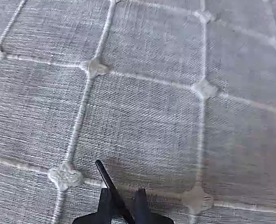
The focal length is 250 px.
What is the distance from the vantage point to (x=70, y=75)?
0.490 ft

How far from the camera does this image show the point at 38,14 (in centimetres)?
16.8

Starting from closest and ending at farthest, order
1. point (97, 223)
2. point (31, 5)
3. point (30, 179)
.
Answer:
point (97, 223)
point (30, 179)
point (31, 5)

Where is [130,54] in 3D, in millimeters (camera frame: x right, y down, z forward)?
(-5, -37, 161)

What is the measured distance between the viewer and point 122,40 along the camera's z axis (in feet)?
0.541

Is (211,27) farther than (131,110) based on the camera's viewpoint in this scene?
Yes

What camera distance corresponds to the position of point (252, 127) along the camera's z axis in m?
0.149

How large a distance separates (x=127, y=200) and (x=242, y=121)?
0.287 feet

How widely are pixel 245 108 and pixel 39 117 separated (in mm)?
129

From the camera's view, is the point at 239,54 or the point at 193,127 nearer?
the point at 193,127

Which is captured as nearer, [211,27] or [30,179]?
[30,179]

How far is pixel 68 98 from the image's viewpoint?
5.63 inches

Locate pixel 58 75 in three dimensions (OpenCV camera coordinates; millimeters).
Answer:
(-49, -23, 148)

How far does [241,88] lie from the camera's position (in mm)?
160

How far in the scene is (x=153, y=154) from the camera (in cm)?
13.5

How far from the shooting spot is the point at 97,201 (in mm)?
120

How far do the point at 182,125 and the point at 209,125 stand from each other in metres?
0.017

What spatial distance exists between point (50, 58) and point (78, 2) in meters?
0.056

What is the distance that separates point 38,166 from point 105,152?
0.038 m

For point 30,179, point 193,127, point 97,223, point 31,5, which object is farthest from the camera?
point 31,5

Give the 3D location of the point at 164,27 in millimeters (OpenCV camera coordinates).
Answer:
(20, -62, 174)

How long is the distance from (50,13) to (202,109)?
0.129 m

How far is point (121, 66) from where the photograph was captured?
156 mm
